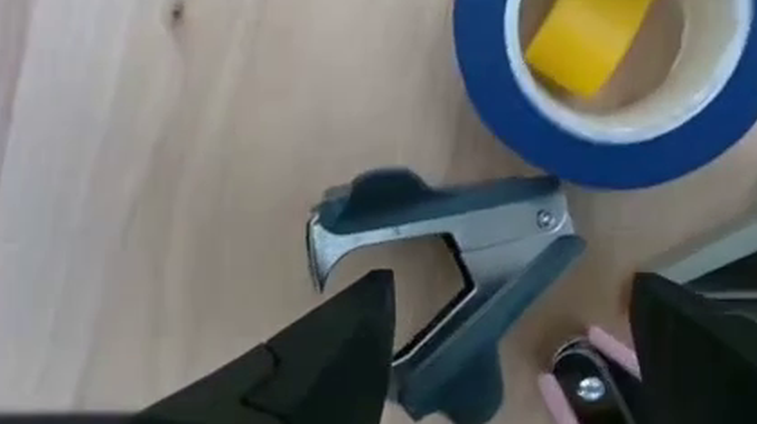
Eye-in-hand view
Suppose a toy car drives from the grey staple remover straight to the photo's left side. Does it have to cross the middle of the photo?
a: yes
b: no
a
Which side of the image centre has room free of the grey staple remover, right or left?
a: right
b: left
b
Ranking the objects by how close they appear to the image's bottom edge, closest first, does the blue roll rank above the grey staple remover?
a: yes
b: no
b
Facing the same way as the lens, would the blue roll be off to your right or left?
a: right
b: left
a
